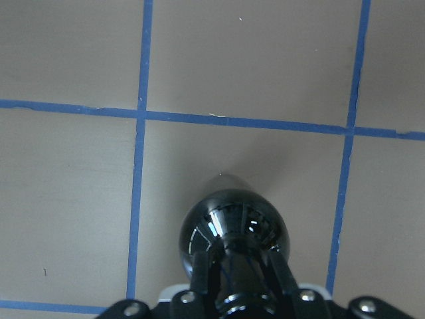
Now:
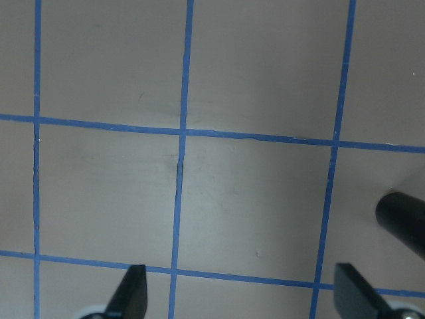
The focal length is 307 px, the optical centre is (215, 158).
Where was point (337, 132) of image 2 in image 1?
[142, 99]
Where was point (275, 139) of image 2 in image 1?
[59, 109]
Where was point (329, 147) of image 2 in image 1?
[133, 120]
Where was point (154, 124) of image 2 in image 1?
out of view
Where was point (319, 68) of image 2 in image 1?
[112, 10]
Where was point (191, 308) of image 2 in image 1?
out of view
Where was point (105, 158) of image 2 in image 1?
out of view
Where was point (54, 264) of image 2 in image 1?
out of view
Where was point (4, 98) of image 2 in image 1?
out of view
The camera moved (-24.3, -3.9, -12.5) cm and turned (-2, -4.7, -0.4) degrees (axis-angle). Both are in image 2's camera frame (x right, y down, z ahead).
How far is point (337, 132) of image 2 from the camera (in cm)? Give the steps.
Same point in image 1: (142, 99)
Lens distortion: small
Corrected for the turn = (142, 99) rotated by (2, 4.7, 0.4) degrees = (168, 88)
Parallax in x = 168 - 337 = -169 px
Pixels from centre = 168 - 215 = -47 px
Depth = (focal length * move right - pixels from centre * move ahead) / parallax = (307 * (-24.3) - (-47) * (-12.5)) / (-169) = (-7460.1 - 587.5) / (-169) = -8047.6 / (-169) = 47.6 cm
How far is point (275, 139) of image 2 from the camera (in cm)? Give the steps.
Same point in image 1: (59, 109)
Lens distortion: small
Corrected for the turn = (59, 109) rotated by (2, 4.7, 0.4) degrees = (89, 99)
Parallax in x = 89 - 275 = -186 px
Pixels from centre = 89 - 215 = -126 px
Depth = (focal length * move right - pixels from centre * move ahead) / parallax = (307 * (-24.3) - (-126) * (-12.5)) / (-186) = (-7460.1 - 1575) / (-186) = -9035.1 / (-186) = 48.6 cm
